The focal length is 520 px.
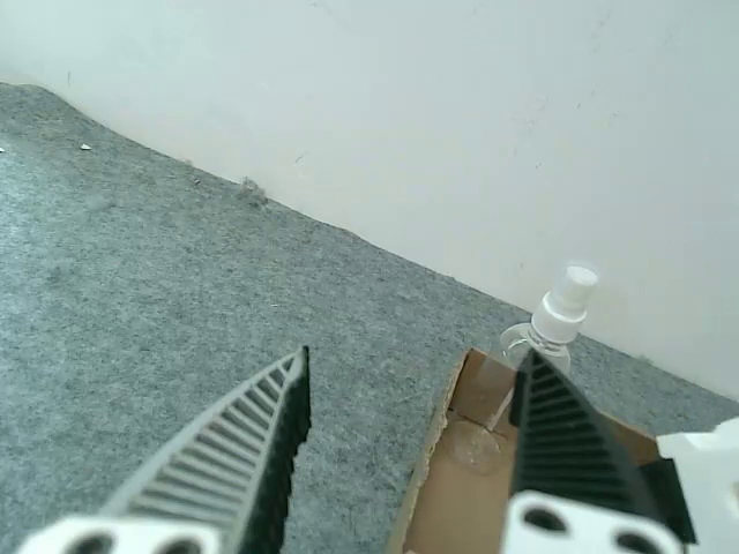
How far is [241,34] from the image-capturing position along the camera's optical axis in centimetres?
44.3

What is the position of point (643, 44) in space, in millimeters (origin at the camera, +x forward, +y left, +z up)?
(378, -199, 171)

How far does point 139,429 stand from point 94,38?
0.387m

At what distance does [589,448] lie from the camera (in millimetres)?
90

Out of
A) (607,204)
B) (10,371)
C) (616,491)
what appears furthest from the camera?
(607,204)

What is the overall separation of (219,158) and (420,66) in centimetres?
21.2

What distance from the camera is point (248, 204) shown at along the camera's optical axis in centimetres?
49.0

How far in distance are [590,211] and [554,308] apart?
222 mm

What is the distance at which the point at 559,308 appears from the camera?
258 mm

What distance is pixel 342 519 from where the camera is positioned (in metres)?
0.268

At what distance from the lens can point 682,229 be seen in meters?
0.434

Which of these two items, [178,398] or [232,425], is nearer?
[232,425]

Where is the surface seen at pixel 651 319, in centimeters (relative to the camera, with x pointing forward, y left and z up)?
(48.1, -26.0, -3.5)

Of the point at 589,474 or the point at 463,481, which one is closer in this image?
the point at 589,474

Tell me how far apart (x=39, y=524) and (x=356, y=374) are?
0.193 m

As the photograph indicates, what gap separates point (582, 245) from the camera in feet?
1.516

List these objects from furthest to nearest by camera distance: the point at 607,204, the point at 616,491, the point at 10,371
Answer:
the point at 607,204, the point at 10,371, the point at 616,491

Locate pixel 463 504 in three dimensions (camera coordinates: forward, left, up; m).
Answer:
(0.298, -0.054, -0.128)

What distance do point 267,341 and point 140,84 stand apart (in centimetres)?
30.0

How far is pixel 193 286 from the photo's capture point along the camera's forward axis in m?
0.374

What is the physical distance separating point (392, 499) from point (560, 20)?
35.0 cm

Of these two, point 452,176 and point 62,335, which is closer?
point 62,335

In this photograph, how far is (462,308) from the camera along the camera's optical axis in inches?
18.45
